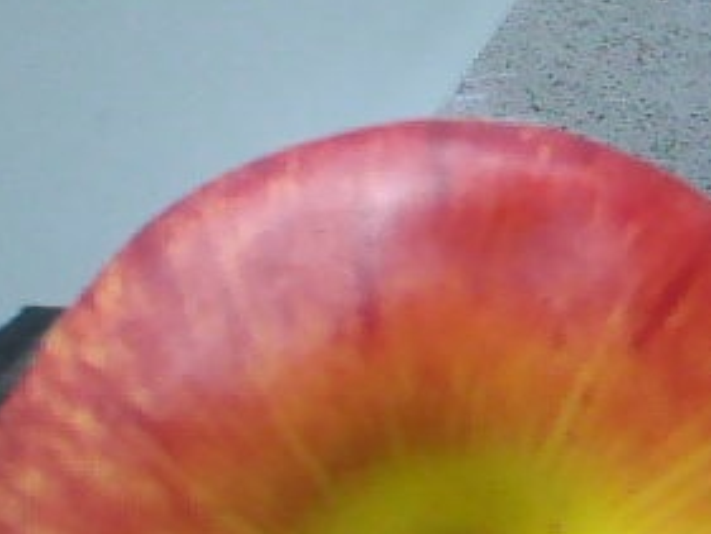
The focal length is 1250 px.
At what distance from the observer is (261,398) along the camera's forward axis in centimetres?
8.9

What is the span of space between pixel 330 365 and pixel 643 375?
0.072 feet

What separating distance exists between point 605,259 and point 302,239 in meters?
0.022

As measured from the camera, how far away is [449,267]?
0.296 feet

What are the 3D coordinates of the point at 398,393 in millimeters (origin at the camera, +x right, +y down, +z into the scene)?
(3, 9, 88)

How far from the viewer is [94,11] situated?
1.834m

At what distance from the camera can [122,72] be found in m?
1.769

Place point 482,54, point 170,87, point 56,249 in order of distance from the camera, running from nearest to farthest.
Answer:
point 482,54
point 56,249
point 170,87

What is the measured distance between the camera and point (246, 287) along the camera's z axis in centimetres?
9.2

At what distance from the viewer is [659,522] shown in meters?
0.087

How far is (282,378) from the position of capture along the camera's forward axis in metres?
0.089

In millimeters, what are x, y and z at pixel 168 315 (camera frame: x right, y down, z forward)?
(-13, 3, 93)

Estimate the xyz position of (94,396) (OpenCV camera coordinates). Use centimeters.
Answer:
(-1.8, 0.9, 9.2)

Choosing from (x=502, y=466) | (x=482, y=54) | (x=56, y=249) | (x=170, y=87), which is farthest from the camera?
(x=170, y=87)

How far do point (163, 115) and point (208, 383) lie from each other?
167.0 centimetres

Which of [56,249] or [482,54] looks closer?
[482,54]

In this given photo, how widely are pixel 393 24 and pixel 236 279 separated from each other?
5.915ft

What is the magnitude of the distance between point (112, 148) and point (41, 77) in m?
0.165

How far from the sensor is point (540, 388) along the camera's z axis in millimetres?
88

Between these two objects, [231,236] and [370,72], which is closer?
[231,236]

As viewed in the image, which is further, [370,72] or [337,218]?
[370,72]

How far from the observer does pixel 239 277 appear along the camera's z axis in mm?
93

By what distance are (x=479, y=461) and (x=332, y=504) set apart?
0.034 feet
